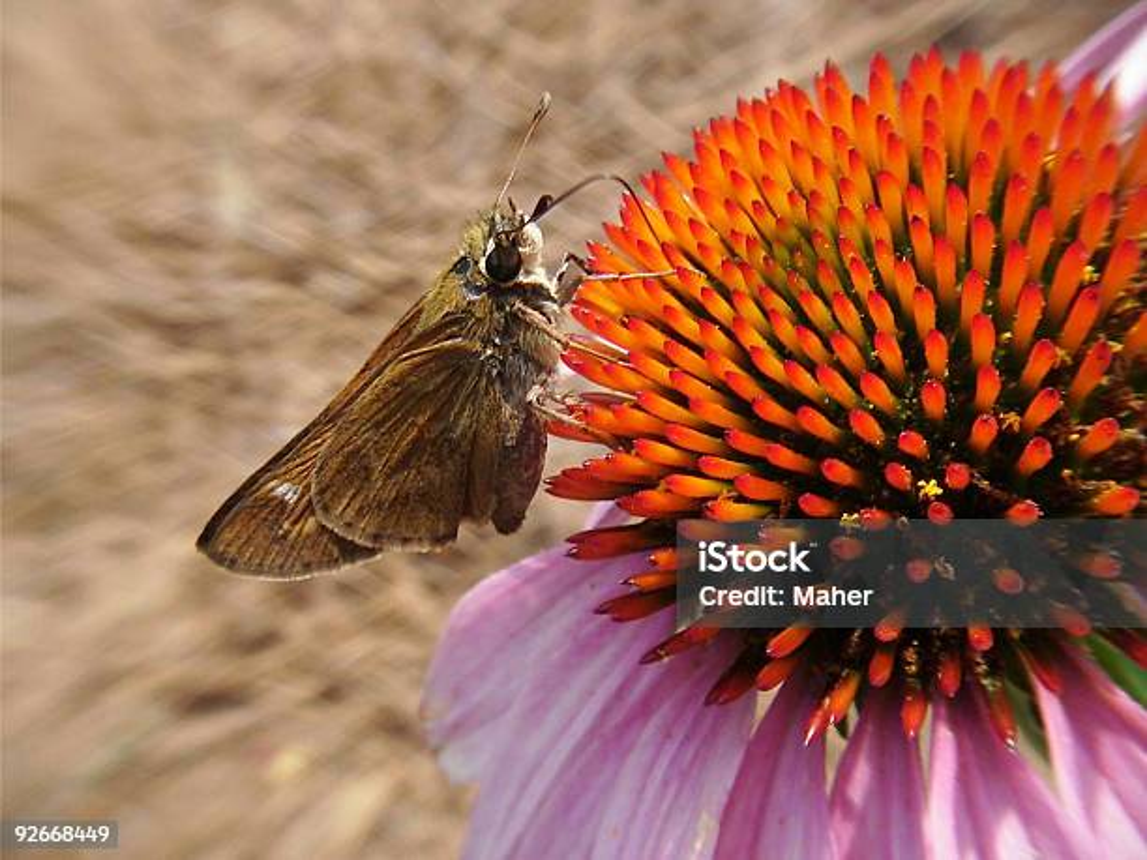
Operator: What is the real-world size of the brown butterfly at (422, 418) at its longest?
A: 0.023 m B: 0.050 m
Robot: A
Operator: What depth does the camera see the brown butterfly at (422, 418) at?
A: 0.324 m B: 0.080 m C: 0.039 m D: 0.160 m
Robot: B
